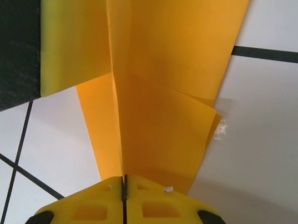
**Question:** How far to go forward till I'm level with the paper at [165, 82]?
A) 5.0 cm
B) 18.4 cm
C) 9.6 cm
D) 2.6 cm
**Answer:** D)

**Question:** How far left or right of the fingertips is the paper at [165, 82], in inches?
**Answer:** Right by 0.7 in

